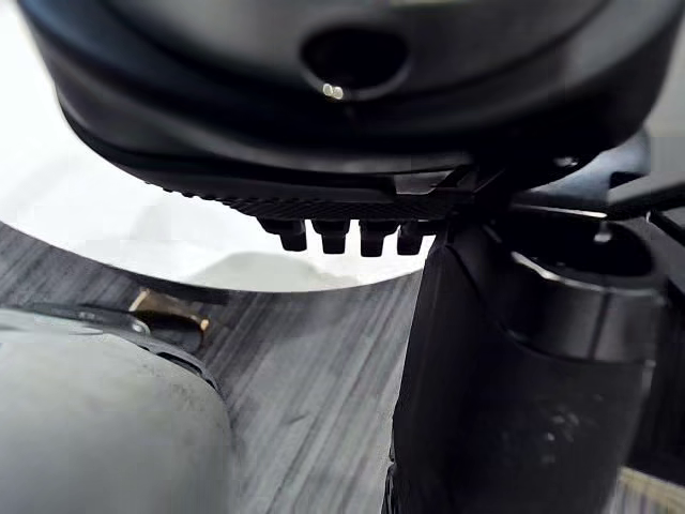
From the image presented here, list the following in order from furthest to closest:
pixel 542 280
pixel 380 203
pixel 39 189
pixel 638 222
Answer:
pixel 39 189 > pixel 638 222 > pixel 380 203 > pixel 542 280

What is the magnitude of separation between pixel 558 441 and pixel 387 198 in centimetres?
4.9

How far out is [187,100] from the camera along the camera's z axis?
45 mm

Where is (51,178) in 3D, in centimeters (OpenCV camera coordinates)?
(-21.5, -7.0, 22.2)

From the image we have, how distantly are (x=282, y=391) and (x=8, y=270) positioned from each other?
1.666ft

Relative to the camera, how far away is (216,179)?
0.062 metres

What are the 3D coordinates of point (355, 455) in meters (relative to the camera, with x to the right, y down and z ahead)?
(-0.001, 0.380, 0.681)

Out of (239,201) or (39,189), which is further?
(39,189)

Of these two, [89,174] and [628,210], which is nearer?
[628,210]

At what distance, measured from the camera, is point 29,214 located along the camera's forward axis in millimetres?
216

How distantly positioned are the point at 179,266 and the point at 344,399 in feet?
1.733

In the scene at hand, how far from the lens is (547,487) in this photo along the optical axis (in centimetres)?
4.2

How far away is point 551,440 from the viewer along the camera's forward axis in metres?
0.041

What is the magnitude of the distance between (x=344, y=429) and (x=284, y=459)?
13.0 centimetres

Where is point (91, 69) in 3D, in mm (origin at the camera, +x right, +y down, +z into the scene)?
(-36, -28, 42)

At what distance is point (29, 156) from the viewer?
0.218 m

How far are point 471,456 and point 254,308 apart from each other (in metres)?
0.638

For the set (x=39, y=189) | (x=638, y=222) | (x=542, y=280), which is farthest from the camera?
(x=39, y=189)

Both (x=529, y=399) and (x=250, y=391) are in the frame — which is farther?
(x=250, y=391)

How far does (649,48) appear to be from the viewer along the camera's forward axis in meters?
0.035

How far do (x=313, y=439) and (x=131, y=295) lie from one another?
444 millimetres

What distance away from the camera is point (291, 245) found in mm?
135

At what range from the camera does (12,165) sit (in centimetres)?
21.4
